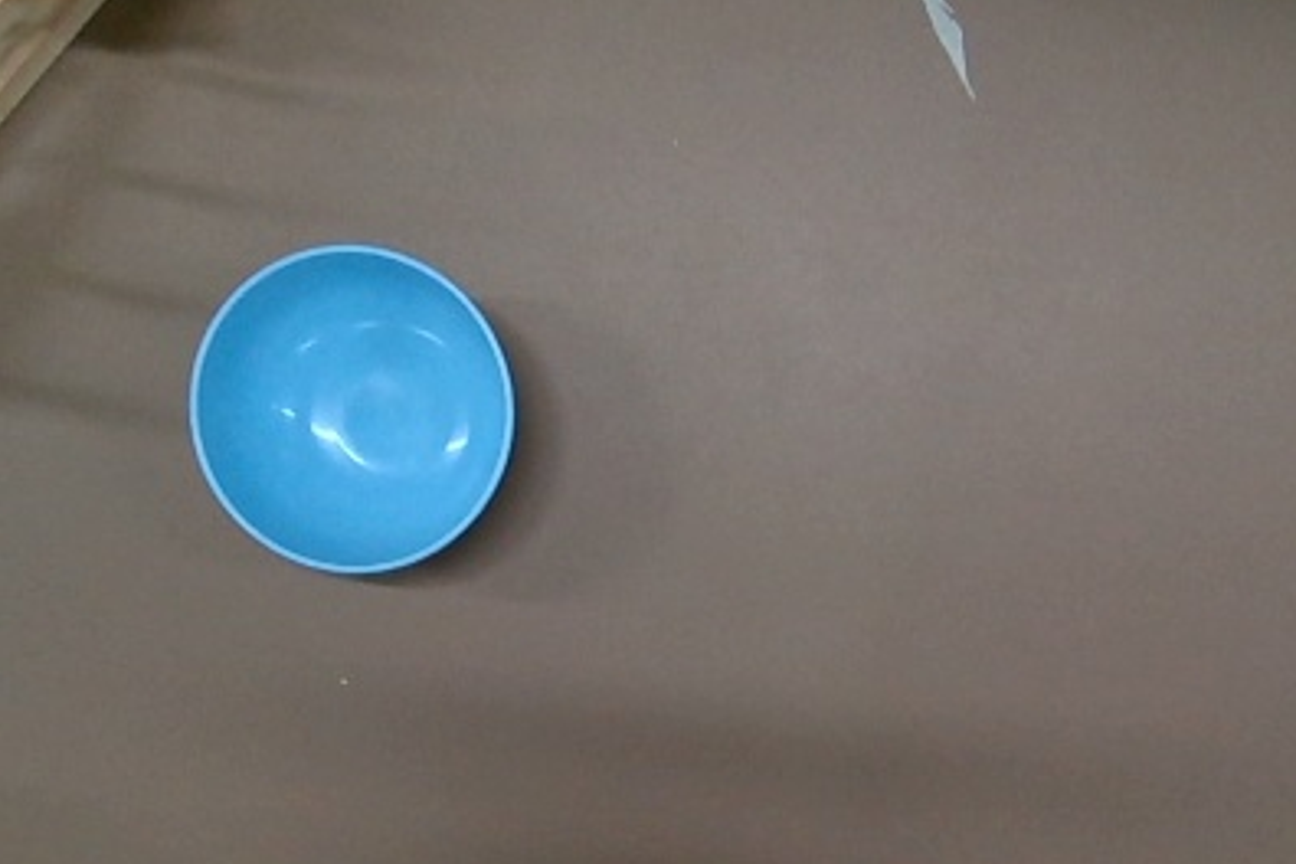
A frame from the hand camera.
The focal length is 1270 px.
Q: Please work out how wide the blue bowl is. No need to be exact.
A: 5 in.
